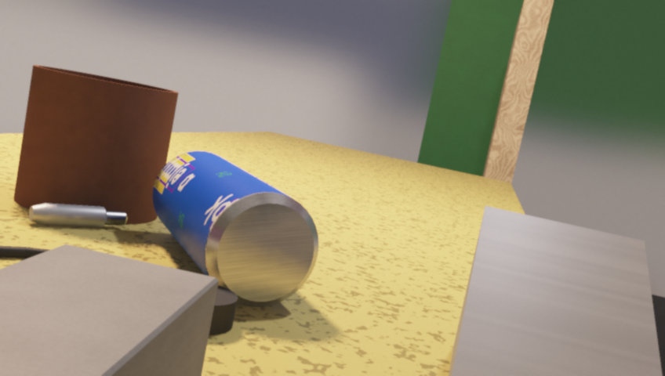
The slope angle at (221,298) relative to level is 0 deg.
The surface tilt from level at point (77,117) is 90 deg.
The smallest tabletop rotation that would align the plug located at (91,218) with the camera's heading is 51 deg.
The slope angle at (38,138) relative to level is 90 deg.
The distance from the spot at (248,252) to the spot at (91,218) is 5 inches.
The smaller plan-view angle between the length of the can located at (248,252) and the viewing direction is 26 deg.
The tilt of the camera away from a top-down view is 83 deg.
